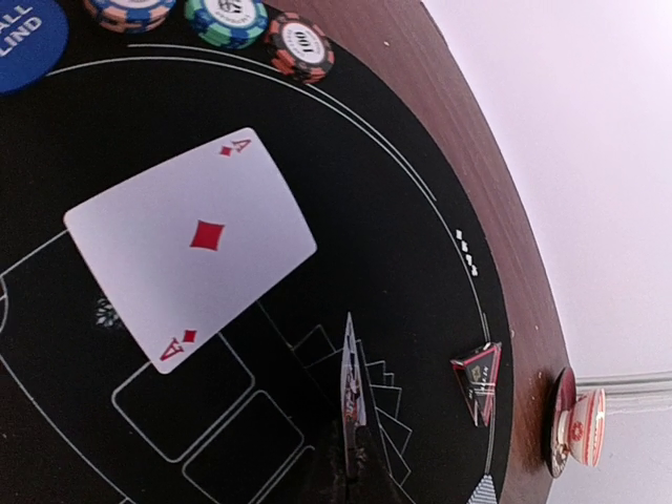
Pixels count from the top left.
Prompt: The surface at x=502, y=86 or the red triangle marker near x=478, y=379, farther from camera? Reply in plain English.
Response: The surface at x=502, y=86 is the more distant one.

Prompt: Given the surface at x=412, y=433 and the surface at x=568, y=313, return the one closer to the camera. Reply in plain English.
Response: The surface at x=412, y=433, I think.

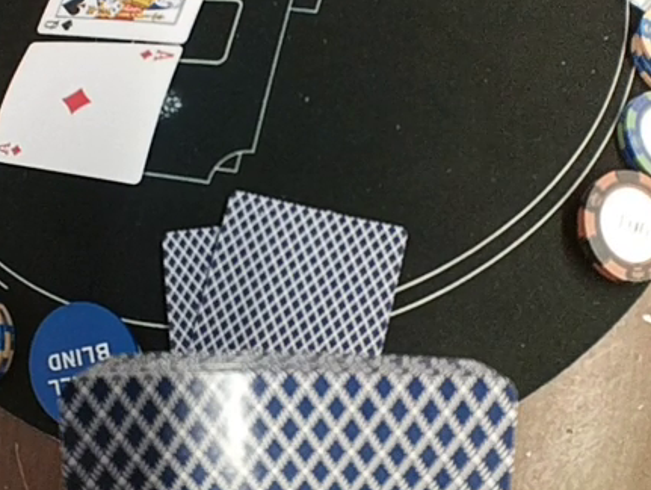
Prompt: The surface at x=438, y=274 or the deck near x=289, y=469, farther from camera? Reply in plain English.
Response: The surface at x=438, y=274 is the more distant one.

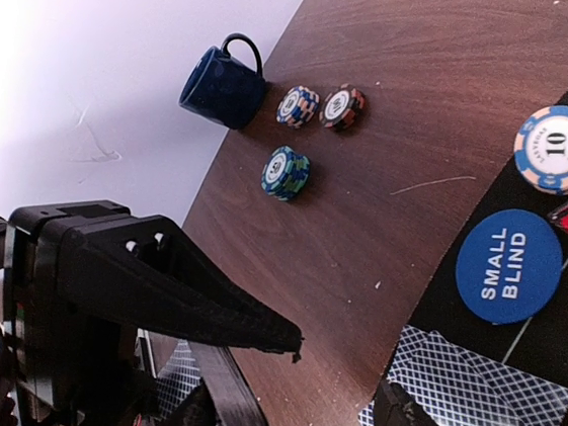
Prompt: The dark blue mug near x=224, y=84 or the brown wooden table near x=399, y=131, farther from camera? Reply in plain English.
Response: The dark blue mug is the more distant one.

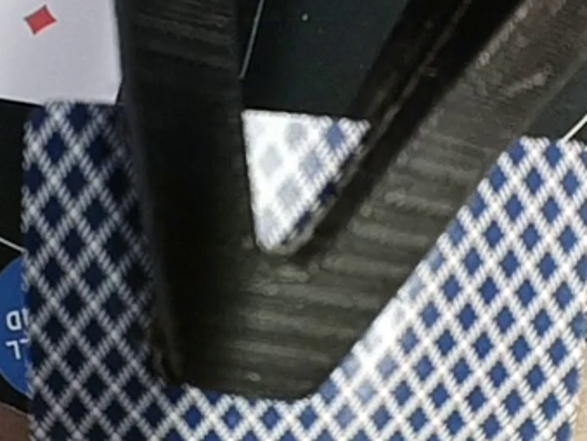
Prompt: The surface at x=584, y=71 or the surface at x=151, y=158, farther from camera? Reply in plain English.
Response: The surface at x=584, y=71 is the more distant one.

